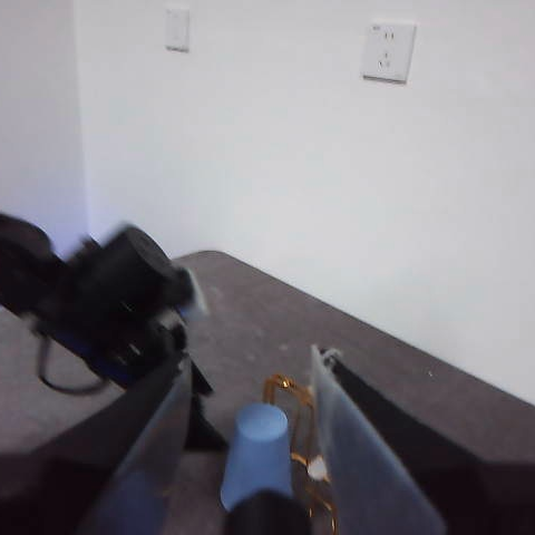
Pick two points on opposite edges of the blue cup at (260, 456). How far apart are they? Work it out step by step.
Actual size: about 6.7 cm
Opposite edges: (227, 458), (289, 455)
Size in the image = sqrt((289 - 227)^2 + (458 - 455)^2) = 62 px
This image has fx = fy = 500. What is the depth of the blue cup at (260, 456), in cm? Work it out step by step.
Depth = focal length * actual size / size in the image = 500 * 6.7 / 62 = 54.0 cm
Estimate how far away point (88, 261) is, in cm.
38.1
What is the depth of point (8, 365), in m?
0.793
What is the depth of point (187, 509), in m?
0.595
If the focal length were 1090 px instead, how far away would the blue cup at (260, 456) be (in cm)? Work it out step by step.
Depth = focal length * actual size / size in the image = 1090 * 6.7 / 62 = 117.8 cm
